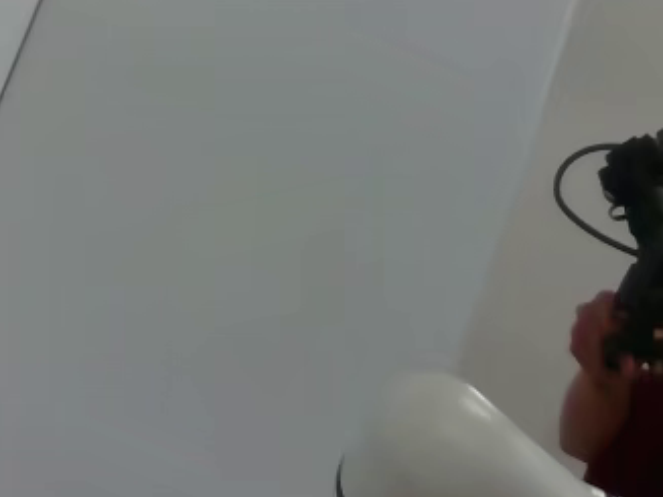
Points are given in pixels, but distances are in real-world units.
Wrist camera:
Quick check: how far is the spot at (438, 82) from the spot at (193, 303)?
24.6 centimeters.

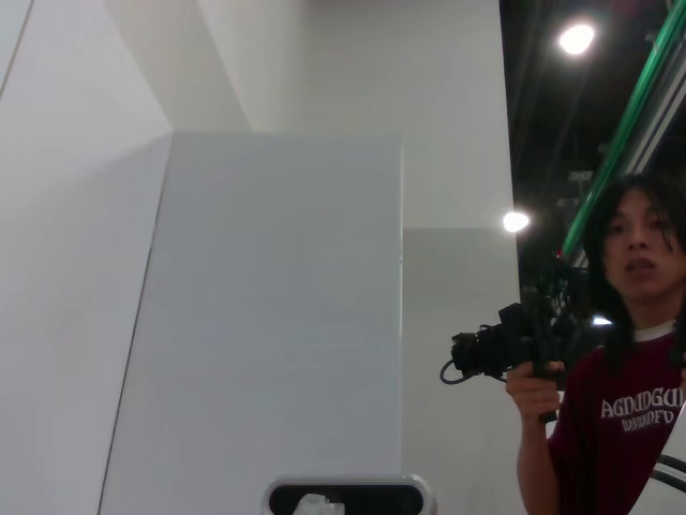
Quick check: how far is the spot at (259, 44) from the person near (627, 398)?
130.5 centimeters.

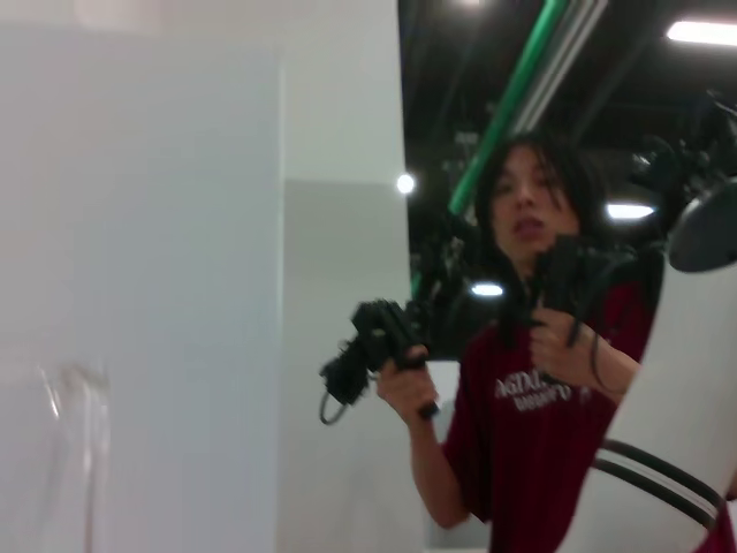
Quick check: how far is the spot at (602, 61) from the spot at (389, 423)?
277.6 centimeters.

